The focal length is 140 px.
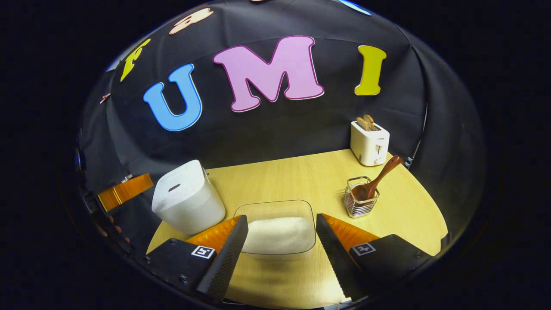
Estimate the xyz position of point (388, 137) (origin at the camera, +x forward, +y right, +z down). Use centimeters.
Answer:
(41.9, 45.1, -9.7)

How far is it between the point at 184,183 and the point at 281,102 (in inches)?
18.31

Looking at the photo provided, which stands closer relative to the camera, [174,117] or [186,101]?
[186,101]

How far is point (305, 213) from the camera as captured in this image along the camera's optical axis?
1.313 feet

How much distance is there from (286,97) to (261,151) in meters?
0.321

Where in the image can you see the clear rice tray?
[275, 228]

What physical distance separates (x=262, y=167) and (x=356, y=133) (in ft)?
1.629

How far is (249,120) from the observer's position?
20.81 inches

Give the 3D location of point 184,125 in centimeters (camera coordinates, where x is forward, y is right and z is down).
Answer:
(48.6, -39.7, -16.2)

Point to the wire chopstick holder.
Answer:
(360, 204)

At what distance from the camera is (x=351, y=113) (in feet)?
1.764

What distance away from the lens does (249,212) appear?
0.388 metres

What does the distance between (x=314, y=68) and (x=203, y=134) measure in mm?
545

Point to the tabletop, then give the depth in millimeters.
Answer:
[301, 181], 552 millimeters

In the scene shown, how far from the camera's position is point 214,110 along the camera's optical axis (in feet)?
1.542

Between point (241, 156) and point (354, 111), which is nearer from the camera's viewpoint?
point (354, 111)

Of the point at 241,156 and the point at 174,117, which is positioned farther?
the point at 241,156

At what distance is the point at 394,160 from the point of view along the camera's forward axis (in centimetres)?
24.1

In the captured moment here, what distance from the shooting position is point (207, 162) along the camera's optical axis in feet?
2.275

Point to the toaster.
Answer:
(369, 137)

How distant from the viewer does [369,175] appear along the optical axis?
1.532 ft
